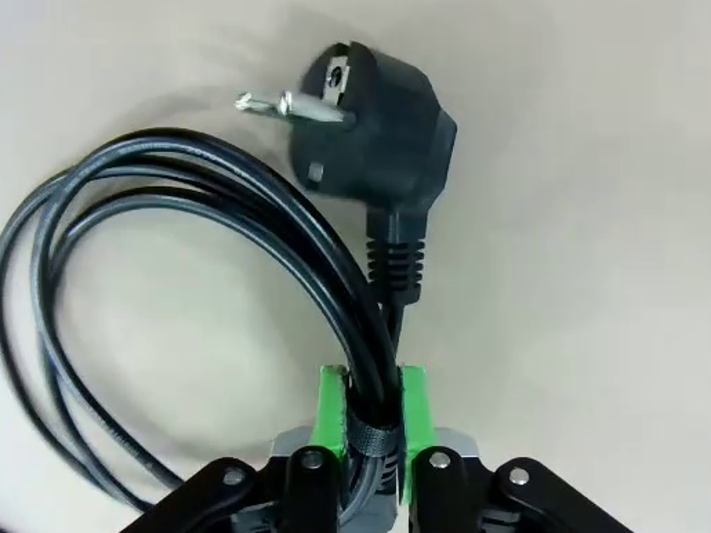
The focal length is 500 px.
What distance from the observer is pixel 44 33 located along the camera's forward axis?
13.0 cm

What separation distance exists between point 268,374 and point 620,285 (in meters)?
0.128

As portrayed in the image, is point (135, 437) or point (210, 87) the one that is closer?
point (210, 87)

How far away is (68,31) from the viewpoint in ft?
0.425

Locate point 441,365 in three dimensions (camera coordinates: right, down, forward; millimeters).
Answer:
(30, 34, 170)

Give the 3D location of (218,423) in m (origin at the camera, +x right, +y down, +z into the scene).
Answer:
(-0.054, 0.061, 0.186)

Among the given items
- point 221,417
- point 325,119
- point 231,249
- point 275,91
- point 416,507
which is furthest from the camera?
point 221,417

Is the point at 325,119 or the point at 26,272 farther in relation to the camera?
the point at 26,272

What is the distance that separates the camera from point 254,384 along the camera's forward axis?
17.7 centimetres

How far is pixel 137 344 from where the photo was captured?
174mm

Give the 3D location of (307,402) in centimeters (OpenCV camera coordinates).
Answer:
(-1.8, 5.0, 17.9)

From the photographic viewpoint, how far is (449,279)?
157mm

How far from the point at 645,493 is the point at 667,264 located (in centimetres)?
12.3

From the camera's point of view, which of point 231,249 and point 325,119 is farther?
point 231,249

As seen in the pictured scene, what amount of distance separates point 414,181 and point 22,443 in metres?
0.229

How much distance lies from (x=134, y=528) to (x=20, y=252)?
130mm

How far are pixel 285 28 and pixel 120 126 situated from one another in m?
0.060

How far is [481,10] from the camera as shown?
0.125 m

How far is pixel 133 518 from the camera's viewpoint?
8.53 inches

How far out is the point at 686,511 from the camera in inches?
7.96

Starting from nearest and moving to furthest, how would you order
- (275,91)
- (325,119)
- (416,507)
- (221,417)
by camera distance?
(416,507) → (325,119) → (275,91) → (221,417)

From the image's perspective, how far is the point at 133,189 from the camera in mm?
146

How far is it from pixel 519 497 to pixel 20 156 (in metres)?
0.183
